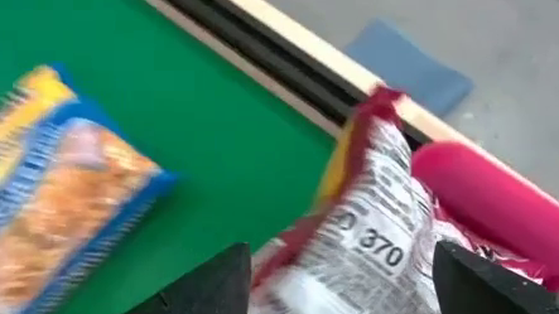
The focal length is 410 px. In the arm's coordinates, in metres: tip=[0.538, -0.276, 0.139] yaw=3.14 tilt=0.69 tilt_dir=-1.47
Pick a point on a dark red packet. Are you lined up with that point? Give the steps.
Dark red packet: at (366, 273)
Spot straight below the gripper: (352, 265)
Error right in the image ≈ 0.004 m
Error up in the image ≈ -0.002 m
Image right, in the arm's axes = (cos(yaw), sin(yaw)) = (cos(3.14), sin(3.14)) = (-1.000, 0.002)
Image up, in the arm's axes = (-sin(yaw), cos(yaw)) = (-0.002, -1.000)
Move = error right * image right + error up * image up = 0.004 * (-1.000, 0.002) + (-0.002) * (-0.002, -1.000) = (-0.004, 0.002) m
New position = tip + move = (0.538, -0.276) + (-0.004, 0.002) = (0.534, -0.274) m
Length of the move = sqrt((-0.004)^2 + 0.002^2) = 0.004 m
Lined up (within 0.02 m)? 0.004 < 0.02, so yes
